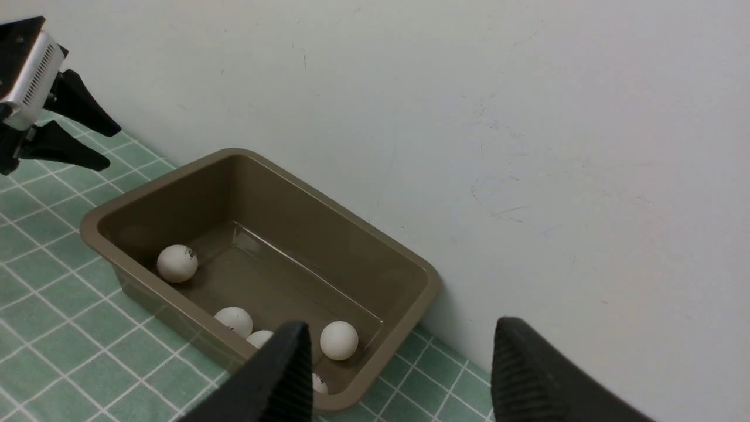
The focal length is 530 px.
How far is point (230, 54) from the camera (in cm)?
61.2
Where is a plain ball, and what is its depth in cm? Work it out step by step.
Pixel: (340, 339)
Opposite edges: (339, 321), (339, 360)
Size in the image = 360 - 321 = 39 px
Actual size ~ 4.0 cm
Distance from the camera = focal length * actual size / size in the image = 530 * 4.0 / 39 = 54.4 cm
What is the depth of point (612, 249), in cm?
49.5
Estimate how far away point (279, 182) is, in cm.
63.4
